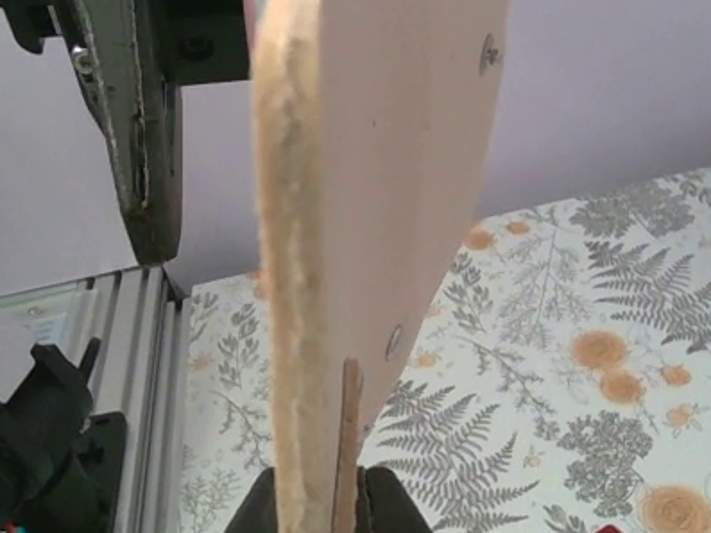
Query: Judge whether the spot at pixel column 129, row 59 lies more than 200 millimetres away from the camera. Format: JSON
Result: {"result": false}
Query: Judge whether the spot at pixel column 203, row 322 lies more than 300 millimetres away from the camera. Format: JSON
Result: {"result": true}
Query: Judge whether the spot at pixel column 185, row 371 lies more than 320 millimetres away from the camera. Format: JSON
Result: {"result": true}
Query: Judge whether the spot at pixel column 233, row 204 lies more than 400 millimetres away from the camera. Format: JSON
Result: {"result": true}
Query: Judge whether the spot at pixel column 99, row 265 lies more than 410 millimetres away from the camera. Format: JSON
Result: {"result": true}
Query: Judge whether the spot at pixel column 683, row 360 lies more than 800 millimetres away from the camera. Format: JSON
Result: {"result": false}
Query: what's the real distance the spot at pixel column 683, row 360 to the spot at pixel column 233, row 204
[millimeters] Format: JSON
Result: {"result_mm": 423}
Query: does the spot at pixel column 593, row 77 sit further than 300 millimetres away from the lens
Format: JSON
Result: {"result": true}
